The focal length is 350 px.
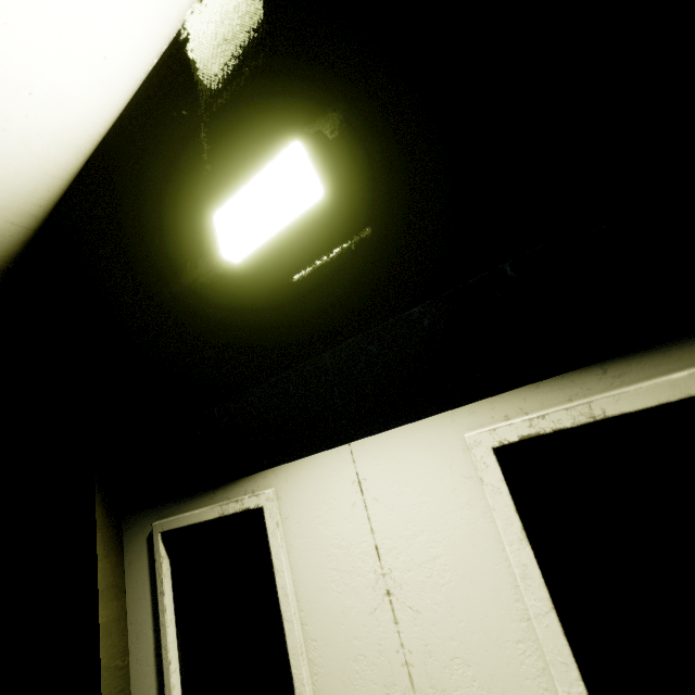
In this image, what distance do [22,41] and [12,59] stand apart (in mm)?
71

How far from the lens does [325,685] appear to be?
1.07 meters

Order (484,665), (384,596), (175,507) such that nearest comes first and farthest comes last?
(484,665)
(384,596)
(175,507)

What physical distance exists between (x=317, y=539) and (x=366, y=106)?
142 centimetres

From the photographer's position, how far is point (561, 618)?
784 mm

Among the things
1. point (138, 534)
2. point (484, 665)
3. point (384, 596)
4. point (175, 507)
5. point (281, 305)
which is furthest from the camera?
point (138, 534)

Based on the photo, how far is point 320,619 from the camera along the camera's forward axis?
1103mm

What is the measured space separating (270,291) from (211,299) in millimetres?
349

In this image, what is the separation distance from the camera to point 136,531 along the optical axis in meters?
1.74

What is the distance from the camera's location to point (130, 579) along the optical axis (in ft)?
5.60

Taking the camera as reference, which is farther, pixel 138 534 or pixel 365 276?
pixel 138 534

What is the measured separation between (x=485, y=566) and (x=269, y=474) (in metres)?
0.77

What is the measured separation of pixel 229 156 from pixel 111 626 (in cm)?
222

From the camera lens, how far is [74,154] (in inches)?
54.0

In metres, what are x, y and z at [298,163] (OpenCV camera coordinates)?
(-0.14, -0.53, 0.99)

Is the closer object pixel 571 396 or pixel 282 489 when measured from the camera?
pixel 571 396

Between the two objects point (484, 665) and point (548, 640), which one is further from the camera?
point (484, 665)

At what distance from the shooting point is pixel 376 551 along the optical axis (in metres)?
1.03

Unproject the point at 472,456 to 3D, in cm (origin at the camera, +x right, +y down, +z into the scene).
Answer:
(33, 28, 90)

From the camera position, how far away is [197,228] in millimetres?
1575

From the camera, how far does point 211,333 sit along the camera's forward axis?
1417mm

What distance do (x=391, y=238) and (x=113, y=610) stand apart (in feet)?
6.91

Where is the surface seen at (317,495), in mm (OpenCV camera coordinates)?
(-101, 499, 1170)
